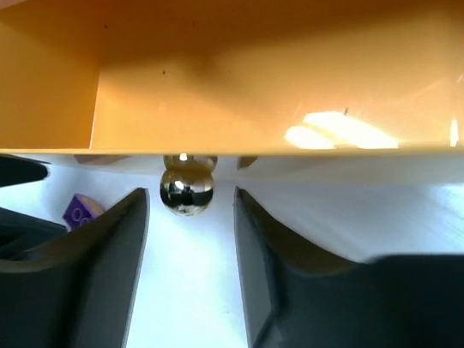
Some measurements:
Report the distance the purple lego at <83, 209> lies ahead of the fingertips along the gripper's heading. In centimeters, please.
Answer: About 9.3 centimeters.
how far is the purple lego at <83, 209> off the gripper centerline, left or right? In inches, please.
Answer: 4.6 inches to the left.
